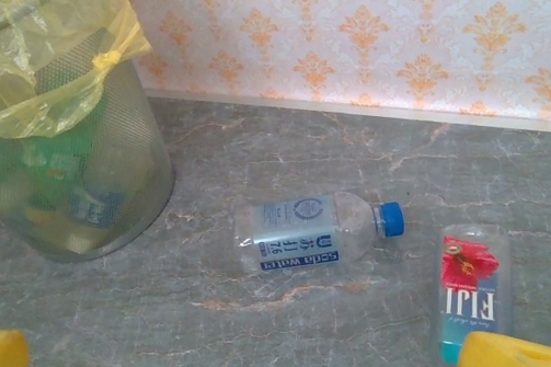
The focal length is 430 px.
1. which way to slide the bin at (31,117) so it lines up with the gripper, left or right in the photo?
A) left
B) right
B) right
2. In the photo, is the Fiji bottle at (469,299) right or left of the bin at (31,117)?
A) left
B) right
B) right
3. Toward the bin at (31,117), does the Fiji bottle at (469,299) need to move up or down in the image?
A) up
B) down
A) up
